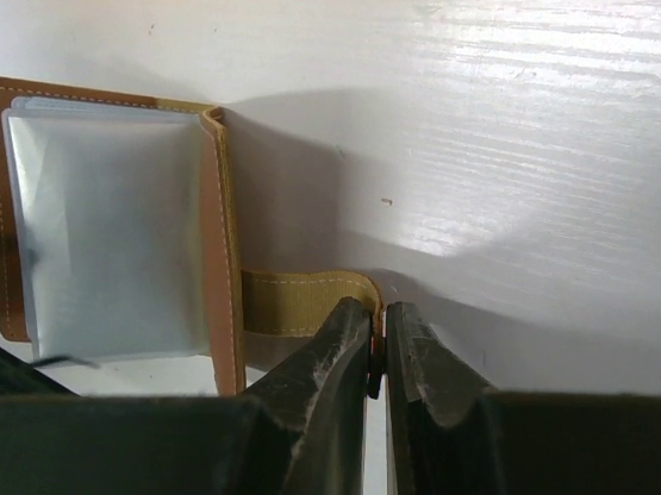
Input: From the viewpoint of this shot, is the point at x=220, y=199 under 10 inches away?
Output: yes
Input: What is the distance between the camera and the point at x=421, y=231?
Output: approx. 6.1 inches
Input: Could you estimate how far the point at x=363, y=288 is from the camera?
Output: approx. 6.3 inches
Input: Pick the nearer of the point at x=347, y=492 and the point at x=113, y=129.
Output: the point at x=347, y=492
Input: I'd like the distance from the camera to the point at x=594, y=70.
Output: approx. 4.7 inches
